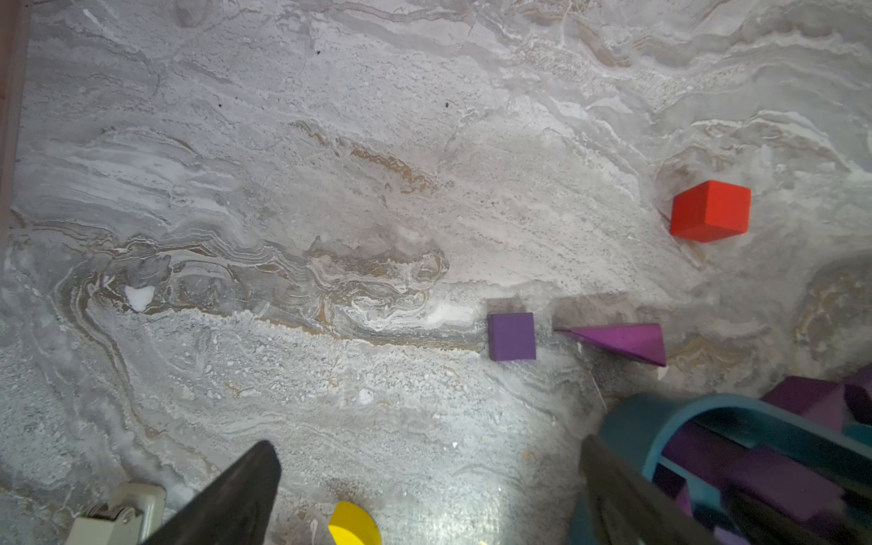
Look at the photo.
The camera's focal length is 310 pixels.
the small purple cube near (510, 328) width, estimated:
1.2 inches
viewer distance to the small purple cube near (510, 328):
8.1 inches
